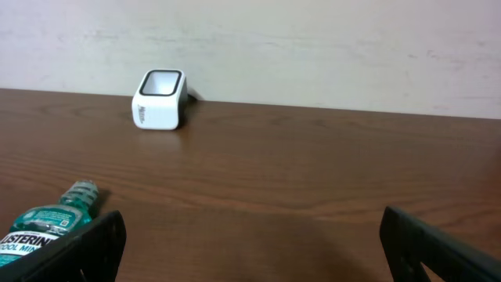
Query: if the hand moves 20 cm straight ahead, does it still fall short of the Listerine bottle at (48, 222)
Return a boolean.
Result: false
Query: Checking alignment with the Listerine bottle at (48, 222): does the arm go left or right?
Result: left
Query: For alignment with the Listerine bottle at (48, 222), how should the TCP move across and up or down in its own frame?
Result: left by 19.3 cm, down by 10.1 cm
